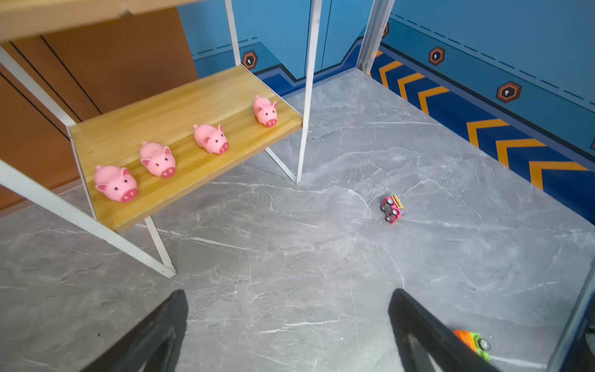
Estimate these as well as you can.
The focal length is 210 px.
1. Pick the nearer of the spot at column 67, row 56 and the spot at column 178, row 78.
The spot at column 67, row 56.
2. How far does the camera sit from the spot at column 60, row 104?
372mm.
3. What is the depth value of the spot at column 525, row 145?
523mm.
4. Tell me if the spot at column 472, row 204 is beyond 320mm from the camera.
Yes.
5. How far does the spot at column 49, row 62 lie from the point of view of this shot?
333mm.
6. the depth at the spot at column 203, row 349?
299mm.
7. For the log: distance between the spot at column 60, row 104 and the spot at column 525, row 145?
1015mm.
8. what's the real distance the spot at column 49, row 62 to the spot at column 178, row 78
191mm.
